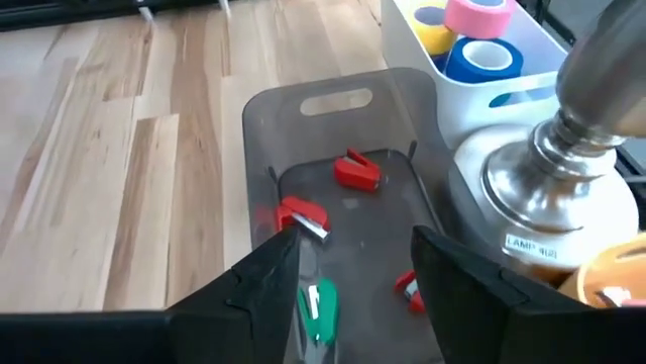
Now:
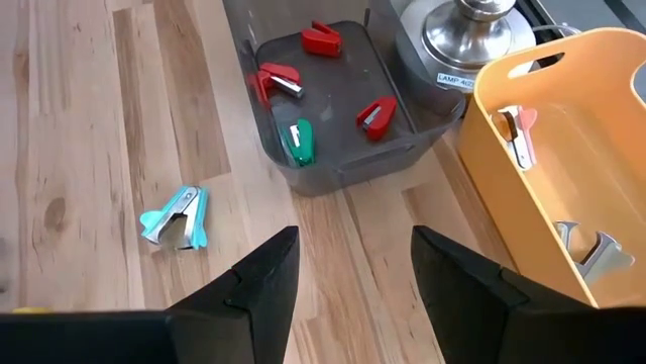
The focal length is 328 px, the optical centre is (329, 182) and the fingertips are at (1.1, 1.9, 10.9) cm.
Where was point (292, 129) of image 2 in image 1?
[310, 292]
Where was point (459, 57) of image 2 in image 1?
[529, 213]
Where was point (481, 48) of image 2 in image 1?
[562, 209]
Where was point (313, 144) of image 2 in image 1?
[336, 316]
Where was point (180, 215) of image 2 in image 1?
out of view
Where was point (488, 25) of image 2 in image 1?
[572, 185]
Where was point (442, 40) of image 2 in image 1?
[507, 189]
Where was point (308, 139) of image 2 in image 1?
[330, 310]
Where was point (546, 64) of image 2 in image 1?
out of view
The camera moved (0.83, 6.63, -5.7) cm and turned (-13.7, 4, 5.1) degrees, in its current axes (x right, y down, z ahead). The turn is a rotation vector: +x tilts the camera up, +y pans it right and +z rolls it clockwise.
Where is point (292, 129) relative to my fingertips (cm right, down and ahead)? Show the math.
Same point in image 1: (310, 292)
Lens distortion: small
Without the rotation = (310, 292) rotated by (13.7, -4, -5.1) degrees = (294, 212)
Disparity in y = 212 − 129 = 83 px
Pixels from centre = 212 − 182 = 30 px
Depth = (focal length × move down − pixels from centre × move ahead) / disparity = (328 × 6.63 − 30 × (-5.7)) / 83 = (2174.64 − (-171)) / 83 = 2345.64 / 83 = 28.3 cm
Right of the camera = (x − centre x) × depth / focal length = (292 − 329) × 28.3 / 328 = -3.2 cm
Down from the camera = (y − centre y) × depth / focal length = (129 − 182) × 28.3 / 328 = -4.6 cm
Offset = (right, down, depth) − fingertips = (-3.2, -4.6, 28.3) − (1.1, 1.9, 10.9) = (-4.3, -6.5, 17.4) cm
Between the fingers? no
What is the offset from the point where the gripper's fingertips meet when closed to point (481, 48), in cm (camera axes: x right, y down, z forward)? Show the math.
Same point in image 1: (562, 209)
Lens distortion: small
Without the rotation = (562, 209) rotated by (13.7, -4, -5.1) degrees = (530, 111)
Disparity in y = 111 − 48 = 63 px
Pixels from centre = 111 − 182 = -71 px
Depth = (focal length × move down − pixels from centre × move ahead) / disparity = (328 × 6.63 − (-71) × (-5.7)) / 63 = (2174.64 − 404.7) / 63 = 1769.94 / 63 = 28.1 cm
Right of the camera ≈ 13.2 cm
Down from the camera ≈ -11.7 cm
Offset = (right, down, depth) − fingertips = (13.2, -11.7, 28.1) − (1.1, 1.9, 10.9) = (12.1, -13.6, 17.2) cm
Between the fingers? no
